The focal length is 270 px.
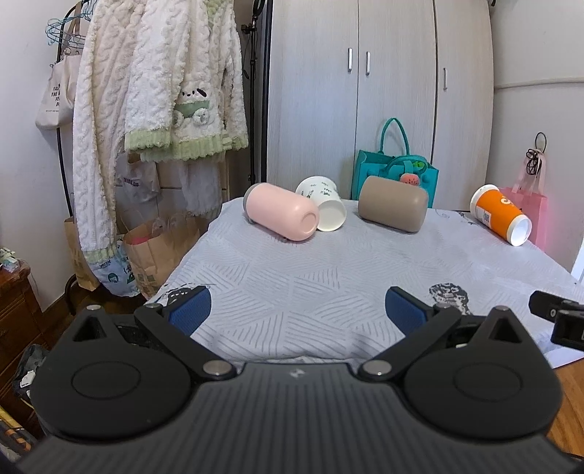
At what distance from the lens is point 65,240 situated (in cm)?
102.4

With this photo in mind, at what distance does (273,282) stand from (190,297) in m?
0.167

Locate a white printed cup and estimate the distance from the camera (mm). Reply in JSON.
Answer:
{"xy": [323, 208], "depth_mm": 398}

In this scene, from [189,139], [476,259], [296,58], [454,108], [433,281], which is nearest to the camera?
[433,281]

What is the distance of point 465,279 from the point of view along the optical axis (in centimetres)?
28.9

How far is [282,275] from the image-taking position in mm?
292

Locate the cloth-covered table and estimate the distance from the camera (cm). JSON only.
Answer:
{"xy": [292, 277], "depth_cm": 28.9}

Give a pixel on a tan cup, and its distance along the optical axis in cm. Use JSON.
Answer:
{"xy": [392, 208], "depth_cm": 41.4}

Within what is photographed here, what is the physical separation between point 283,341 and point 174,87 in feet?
2.088

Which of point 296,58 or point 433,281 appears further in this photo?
point 296,58

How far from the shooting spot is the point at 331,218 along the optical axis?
0.409 m

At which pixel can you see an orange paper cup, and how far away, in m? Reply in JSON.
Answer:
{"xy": [500, 217], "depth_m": 0.415}

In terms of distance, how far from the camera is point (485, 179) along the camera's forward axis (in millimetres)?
1107

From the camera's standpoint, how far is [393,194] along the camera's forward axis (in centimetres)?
41.5

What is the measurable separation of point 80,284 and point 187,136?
1.009m

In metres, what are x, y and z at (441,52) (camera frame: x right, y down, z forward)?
(0.633, -0.746, 0.876)

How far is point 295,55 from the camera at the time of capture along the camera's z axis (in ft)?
2.925

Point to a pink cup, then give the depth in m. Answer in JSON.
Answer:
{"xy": [279, 212], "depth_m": 0.361}

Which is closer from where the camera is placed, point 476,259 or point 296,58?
point 476,259

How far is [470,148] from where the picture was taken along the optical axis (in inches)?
41.10

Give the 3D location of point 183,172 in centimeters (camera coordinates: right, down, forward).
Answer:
(-43.2, -20.2, 97.7)

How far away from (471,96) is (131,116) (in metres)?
1.311
